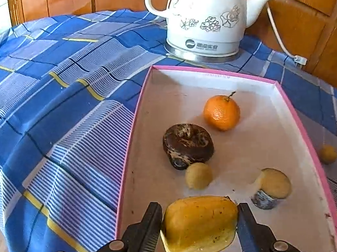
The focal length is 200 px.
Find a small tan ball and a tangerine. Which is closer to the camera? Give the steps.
Small tan ball: pixel (198, 176), depth ≈ 16.7 cm
Tangerine: pixel (221, 113), depth ≈ 20.7 cm
Compare the depths: 16.7 < 20.7
Closer to the camera: small tan ball
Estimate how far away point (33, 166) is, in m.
0.160
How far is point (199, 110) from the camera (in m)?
0.244
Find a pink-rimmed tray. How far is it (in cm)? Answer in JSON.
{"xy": [299, 129], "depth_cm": 21.7}
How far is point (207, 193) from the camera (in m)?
0.178
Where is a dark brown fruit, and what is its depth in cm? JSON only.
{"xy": [188, 145], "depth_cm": 17.7}
